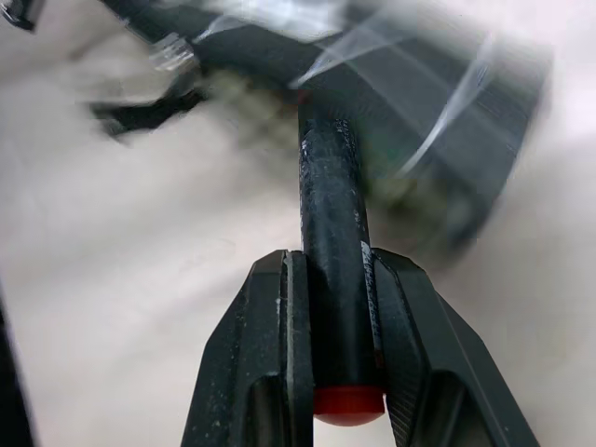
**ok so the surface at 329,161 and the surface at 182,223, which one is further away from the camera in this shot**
the surface at 182,223

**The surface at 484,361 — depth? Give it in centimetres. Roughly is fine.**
around 6 cm

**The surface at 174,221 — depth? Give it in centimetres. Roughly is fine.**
around 18 cm

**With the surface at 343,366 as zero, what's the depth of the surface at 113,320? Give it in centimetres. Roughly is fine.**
around 9 cm

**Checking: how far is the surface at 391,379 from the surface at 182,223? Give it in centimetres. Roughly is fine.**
around 13 cm

